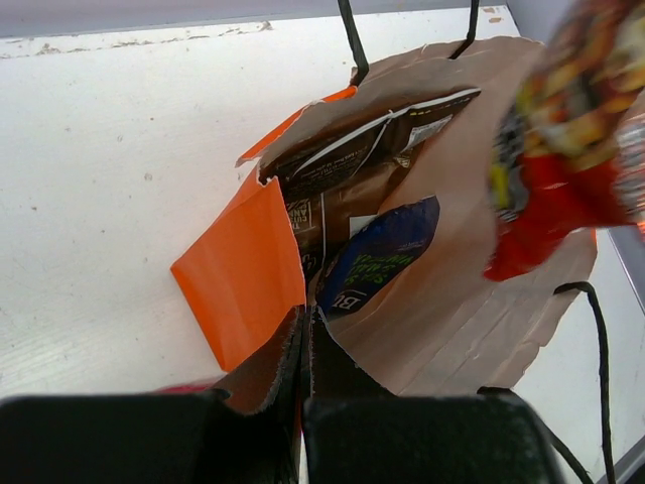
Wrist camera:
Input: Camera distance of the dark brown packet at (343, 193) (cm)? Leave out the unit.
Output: 28.0
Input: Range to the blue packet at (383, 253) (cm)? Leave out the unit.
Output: 28.7
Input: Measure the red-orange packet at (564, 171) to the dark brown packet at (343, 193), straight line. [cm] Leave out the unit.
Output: 17.9
